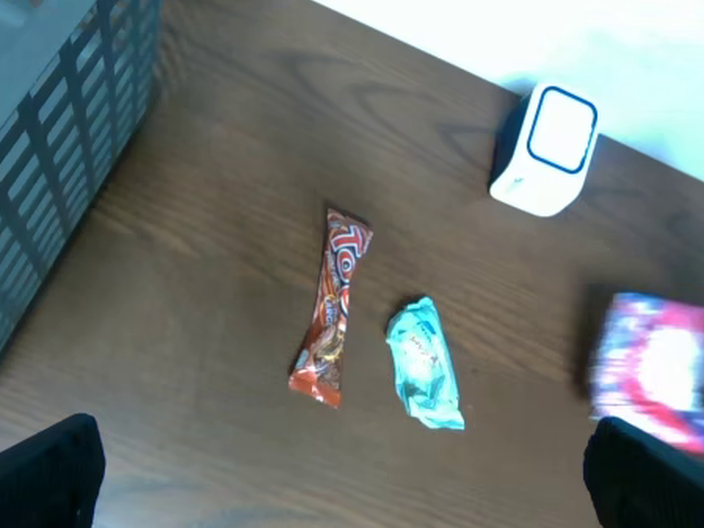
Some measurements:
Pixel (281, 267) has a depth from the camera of 48.2 cm.
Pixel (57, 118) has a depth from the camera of 26.2 cm.
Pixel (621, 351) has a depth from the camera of 49.0 cm.
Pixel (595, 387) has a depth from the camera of 50.1 cm.
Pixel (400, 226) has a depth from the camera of 53.6 cm.
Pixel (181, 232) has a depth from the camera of 46.3 cm.
